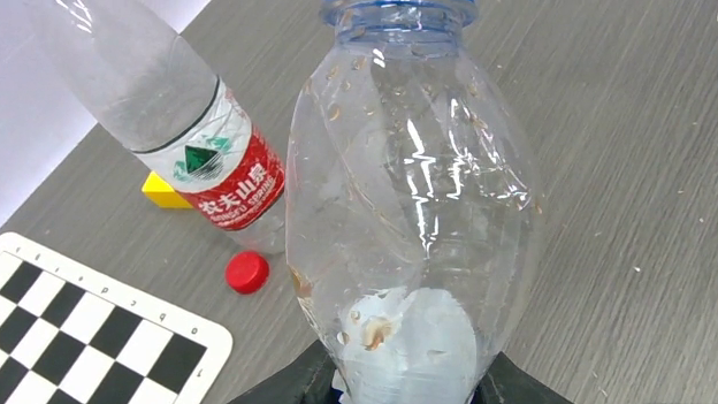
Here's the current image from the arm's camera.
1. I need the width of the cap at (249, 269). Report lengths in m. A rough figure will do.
0.03
